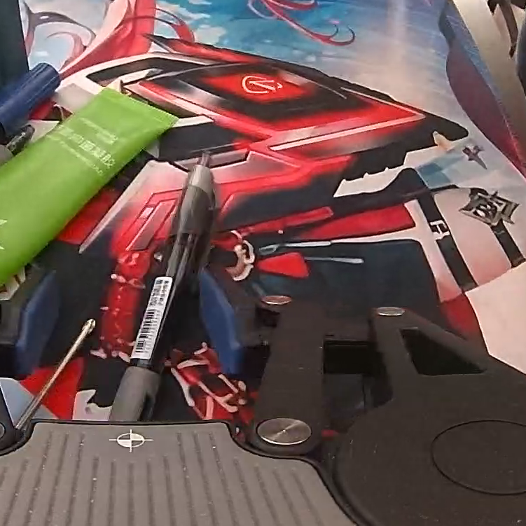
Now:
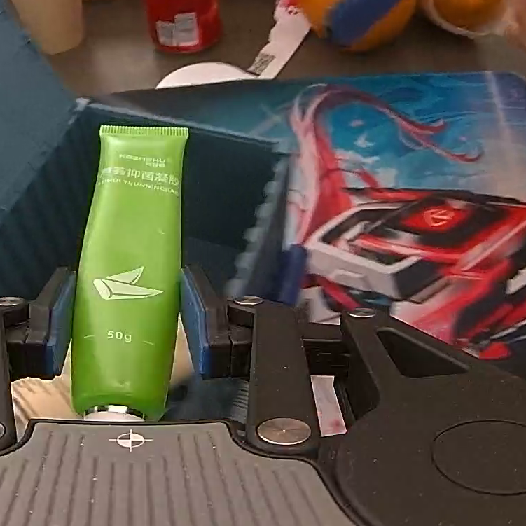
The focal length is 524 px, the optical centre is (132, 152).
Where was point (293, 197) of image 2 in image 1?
[76, 30]
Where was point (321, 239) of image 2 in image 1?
[89, 76]
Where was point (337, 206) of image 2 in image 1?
[128, 49]
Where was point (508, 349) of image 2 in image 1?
[307, 267]
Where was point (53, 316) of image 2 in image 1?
on the gripper
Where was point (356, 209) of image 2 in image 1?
[150, 56]
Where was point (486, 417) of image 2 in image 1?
on the gripper
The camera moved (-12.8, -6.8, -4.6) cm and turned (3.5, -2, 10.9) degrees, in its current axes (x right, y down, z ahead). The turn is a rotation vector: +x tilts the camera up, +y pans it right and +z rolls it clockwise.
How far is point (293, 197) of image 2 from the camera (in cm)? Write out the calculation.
In image 1: (76, 30)
Lens distortion: too large to triangulate
Estimated depth ≈ 31.6 cm
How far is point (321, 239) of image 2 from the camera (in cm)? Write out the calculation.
In image 1: (89, 76)
Lens distortion: too large to triangulate
Estimated depth ≈ 29.0 cm
